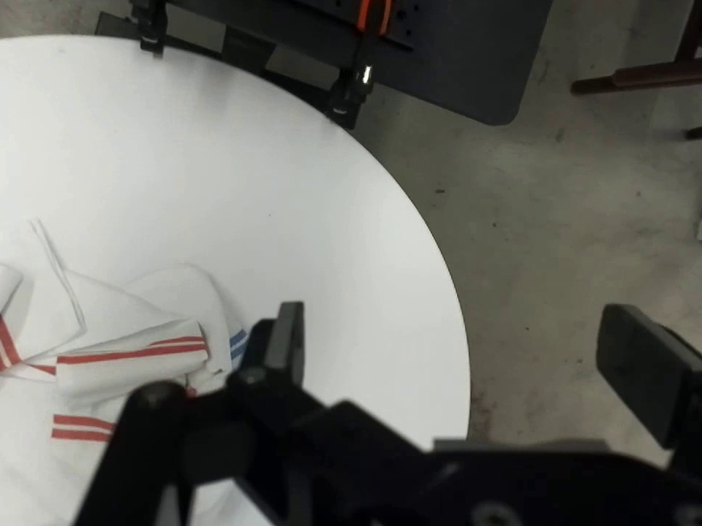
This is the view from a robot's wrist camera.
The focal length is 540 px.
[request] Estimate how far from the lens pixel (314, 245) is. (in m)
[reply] Approximately 0.645 m
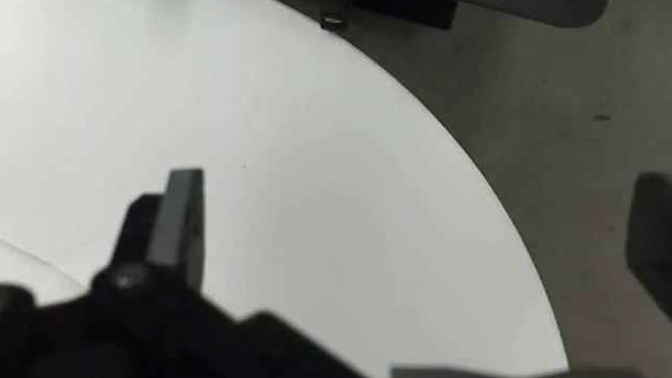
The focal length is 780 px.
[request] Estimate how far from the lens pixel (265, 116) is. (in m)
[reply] Approximately 0.645 m
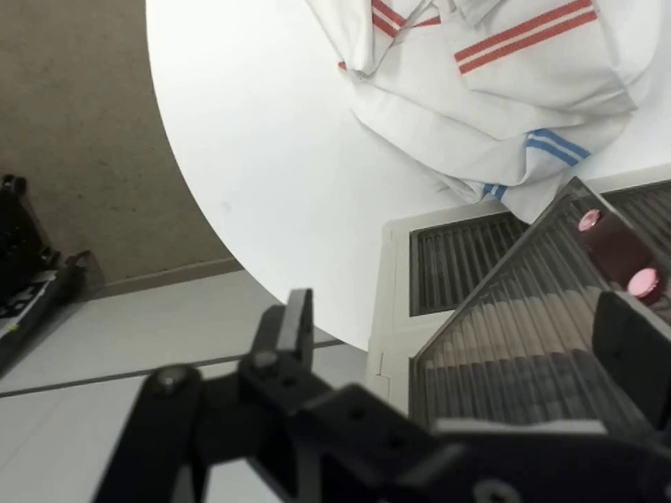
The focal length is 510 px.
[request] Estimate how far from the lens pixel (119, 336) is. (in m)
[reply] Approximately 1.420 m
